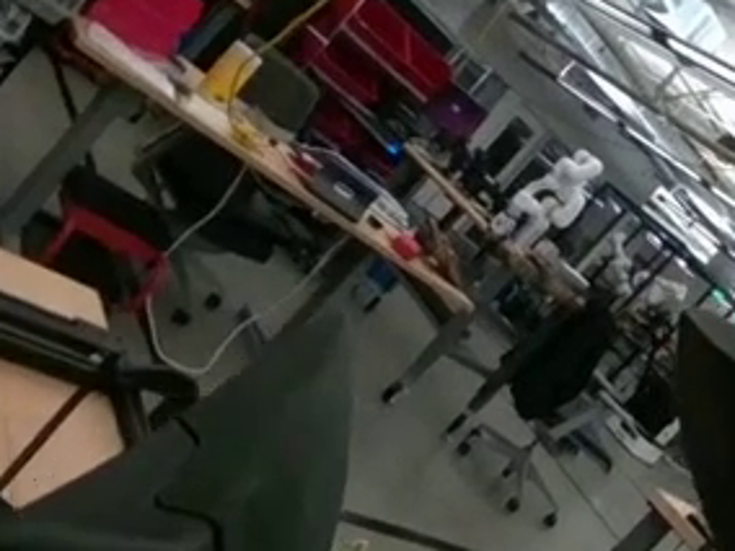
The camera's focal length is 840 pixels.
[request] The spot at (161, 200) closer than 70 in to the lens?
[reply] no
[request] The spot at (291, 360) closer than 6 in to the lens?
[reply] yes
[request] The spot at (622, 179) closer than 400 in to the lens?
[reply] yes
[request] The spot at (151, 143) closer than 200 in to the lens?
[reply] yes
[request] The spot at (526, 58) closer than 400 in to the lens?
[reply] yes
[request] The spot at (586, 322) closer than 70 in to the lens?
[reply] no
